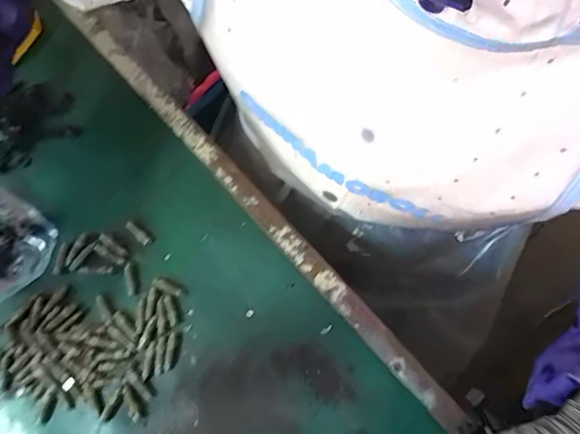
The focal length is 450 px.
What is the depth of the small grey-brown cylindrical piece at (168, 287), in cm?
37.6
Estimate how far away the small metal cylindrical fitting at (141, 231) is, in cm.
38.8
